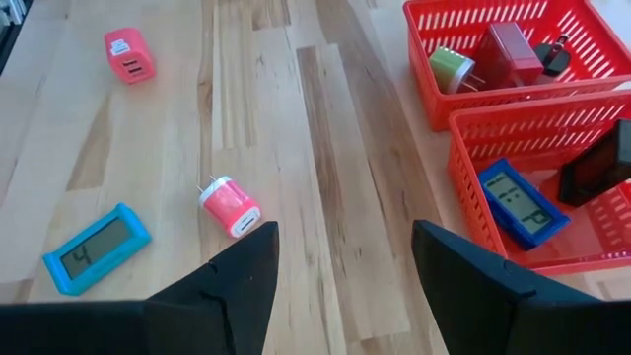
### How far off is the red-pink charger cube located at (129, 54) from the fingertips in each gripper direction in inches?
7.6 inches left, 2.3 inches up, 8.9 inches forward.

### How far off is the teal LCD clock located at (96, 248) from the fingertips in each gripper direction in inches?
6.9 inches left, 2.9 inches down, 4.0 inches forward.

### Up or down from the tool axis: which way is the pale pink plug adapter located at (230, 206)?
Down.

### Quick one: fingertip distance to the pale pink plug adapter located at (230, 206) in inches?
5.4 inches.

